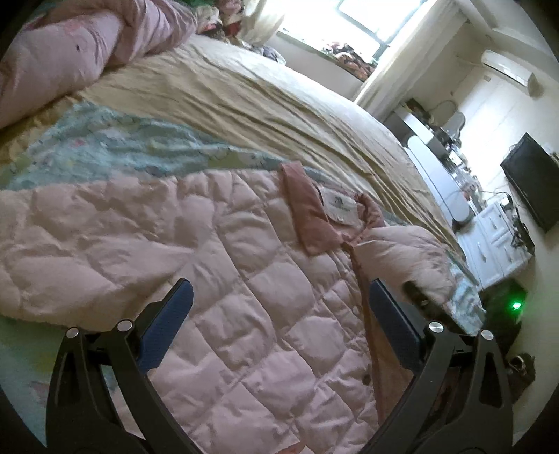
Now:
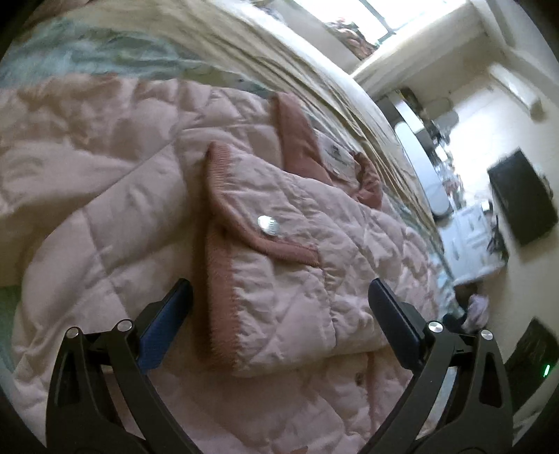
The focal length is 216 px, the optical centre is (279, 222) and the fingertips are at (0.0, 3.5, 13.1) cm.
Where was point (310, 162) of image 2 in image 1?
[316, 221]
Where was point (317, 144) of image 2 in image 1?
[320, 203]
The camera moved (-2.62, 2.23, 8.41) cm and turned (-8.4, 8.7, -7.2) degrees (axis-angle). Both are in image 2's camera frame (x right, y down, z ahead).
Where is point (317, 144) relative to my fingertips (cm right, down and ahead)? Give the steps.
In image 1: (320, 203)
Lens distortion: too large to triangulate
Depth ≈ 24.9 cm
Right of the camera ≈ 4.6 cm
Down from the camera ≈ -9.6 cm
From the fingertips = (right, down, depth) - fingertips = (4.6, -9.6, 24.9) - (0.0, 3.5, 13.1) = (4.6, -13.1, 11.8) cm
Between the fingers? no
